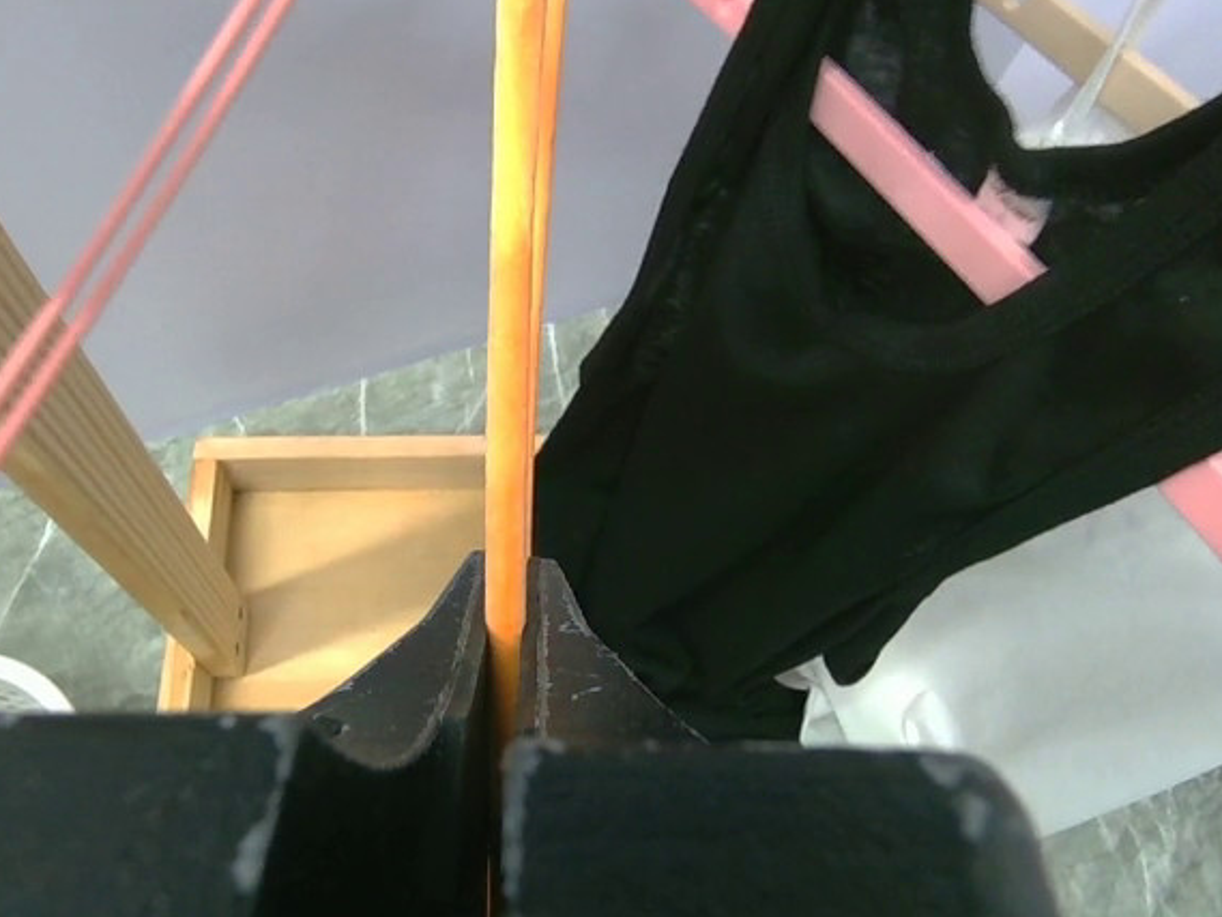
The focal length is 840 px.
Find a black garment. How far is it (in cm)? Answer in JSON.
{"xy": [802, 432], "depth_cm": 28.0}
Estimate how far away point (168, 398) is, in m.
0.550
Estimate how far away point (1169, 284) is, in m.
0.184
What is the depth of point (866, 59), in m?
0.236
